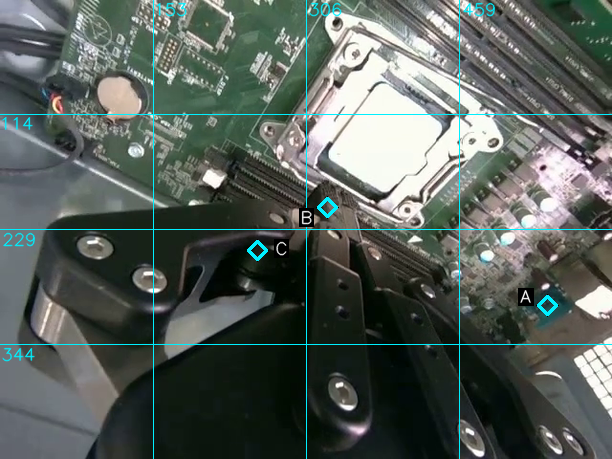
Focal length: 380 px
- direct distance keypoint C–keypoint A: 8.4 in.
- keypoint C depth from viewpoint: 4.1 in.
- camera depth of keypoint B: 5.4 in.
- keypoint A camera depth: 9.2 in.
